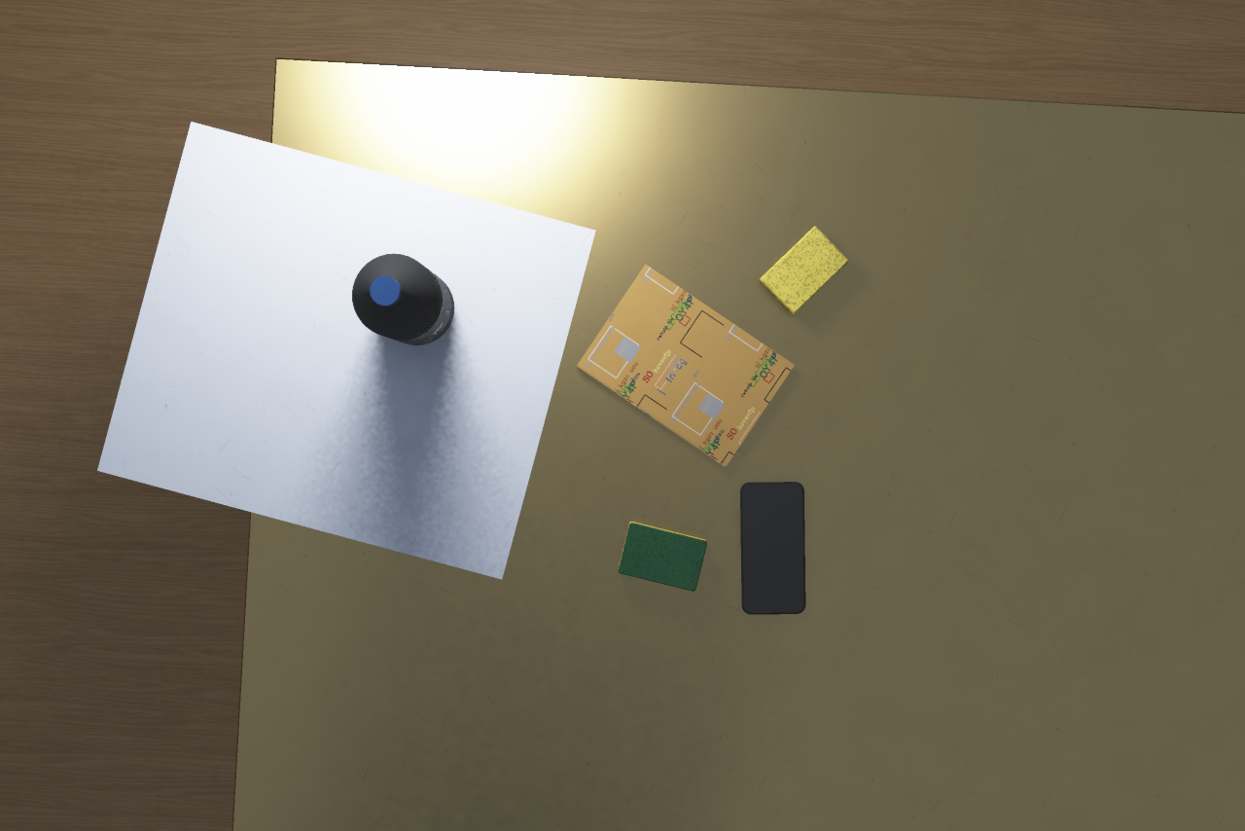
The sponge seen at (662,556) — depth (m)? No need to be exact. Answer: approx. 2.3 m
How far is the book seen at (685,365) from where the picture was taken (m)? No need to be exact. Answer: approx. 2.3 m
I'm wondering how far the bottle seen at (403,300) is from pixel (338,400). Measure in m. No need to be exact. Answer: approx. 0.3 m
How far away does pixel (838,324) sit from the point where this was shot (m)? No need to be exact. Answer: approx. 2.3 m
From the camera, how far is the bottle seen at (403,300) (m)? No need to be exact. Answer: approx. 2.0 m
